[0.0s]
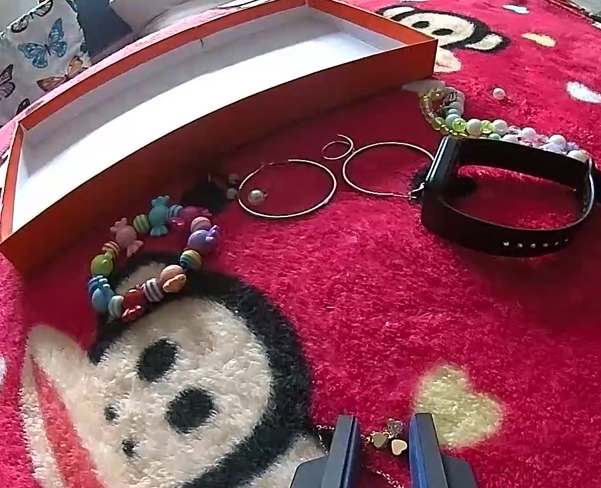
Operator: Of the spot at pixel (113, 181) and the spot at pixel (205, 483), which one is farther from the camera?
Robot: the spot at pixel (113, 181)
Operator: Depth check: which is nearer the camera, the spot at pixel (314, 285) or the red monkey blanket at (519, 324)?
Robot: the red monkey blanket at (519, 324)
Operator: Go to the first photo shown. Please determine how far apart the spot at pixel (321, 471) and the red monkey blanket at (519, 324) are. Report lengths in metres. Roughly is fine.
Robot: 0.09 m
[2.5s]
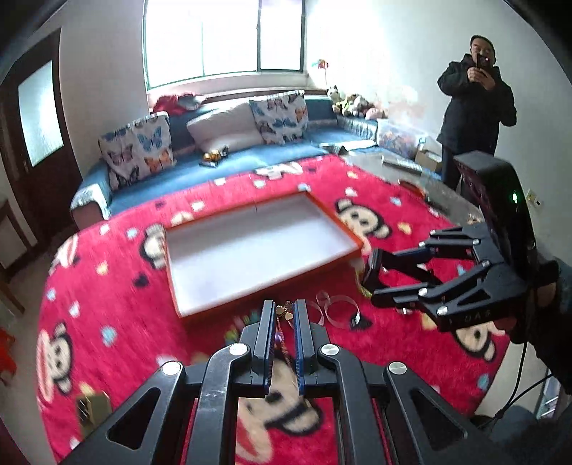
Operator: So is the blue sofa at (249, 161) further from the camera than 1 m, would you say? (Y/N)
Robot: Y
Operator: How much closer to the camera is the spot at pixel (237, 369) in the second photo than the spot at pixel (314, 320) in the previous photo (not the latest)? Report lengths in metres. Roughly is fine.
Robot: 0.08 m
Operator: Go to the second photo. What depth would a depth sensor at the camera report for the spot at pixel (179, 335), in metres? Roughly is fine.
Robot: 0.24 m
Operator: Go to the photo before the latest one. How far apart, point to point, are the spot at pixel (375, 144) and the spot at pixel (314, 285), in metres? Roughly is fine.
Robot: 0.10 m
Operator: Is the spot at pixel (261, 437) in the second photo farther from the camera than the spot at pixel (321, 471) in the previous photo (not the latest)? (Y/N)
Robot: Y
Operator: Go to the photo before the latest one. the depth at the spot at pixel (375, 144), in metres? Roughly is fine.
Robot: 0.22 m
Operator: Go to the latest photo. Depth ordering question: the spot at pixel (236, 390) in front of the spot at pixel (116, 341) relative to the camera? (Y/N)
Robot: Y
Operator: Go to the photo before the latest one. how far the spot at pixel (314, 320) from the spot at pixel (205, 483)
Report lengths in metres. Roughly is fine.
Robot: 0.07 m
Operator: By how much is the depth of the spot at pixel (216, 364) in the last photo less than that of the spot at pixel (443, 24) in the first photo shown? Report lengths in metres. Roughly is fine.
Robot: 0.27 m
